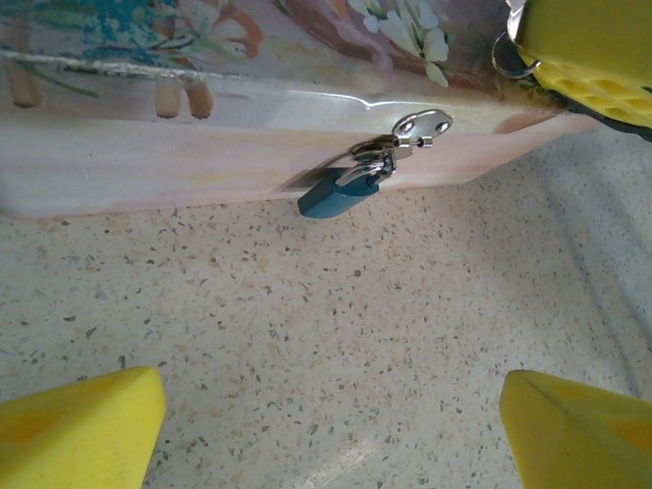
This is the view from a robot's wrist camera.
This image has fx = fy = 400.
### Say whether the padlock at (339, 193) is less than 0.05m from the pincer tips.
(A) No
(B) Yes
(A)

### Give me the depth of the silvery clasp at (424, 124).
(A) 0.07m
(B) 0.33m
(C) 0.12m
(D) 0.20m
(C)

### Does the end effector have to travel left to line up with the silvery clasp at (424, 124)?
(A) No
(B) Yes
(A)

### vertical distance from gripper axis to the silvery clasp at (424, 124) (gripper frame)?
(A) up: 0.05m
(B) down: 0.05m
(A)

